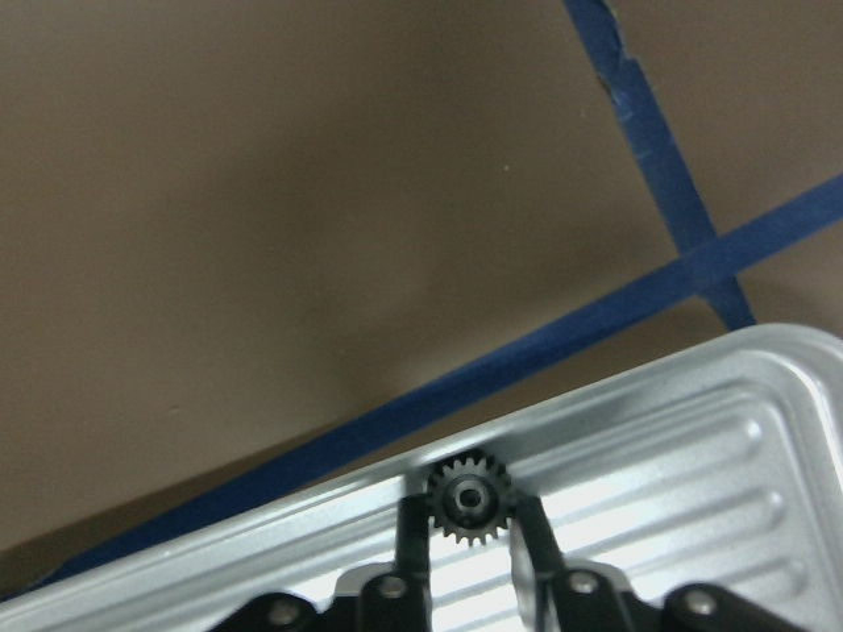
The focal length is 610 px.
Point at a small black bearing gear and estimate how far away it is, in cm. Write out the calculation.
Location: (469, 486)
Endpoints: (465, 453), (476, 539)
Size in pixels = √((476 − 465)² + (539 − 453)²) = 87 px
Actual size ≈ 2.0 cm
Distance = focal length × actual size ÷ size in pixels = 610 × 2.0 ÷ 87 = 14.0 cm
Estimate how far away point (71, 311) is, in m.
0.157
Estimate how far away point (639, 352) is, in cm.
15.2
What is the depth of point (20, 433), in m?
0.162
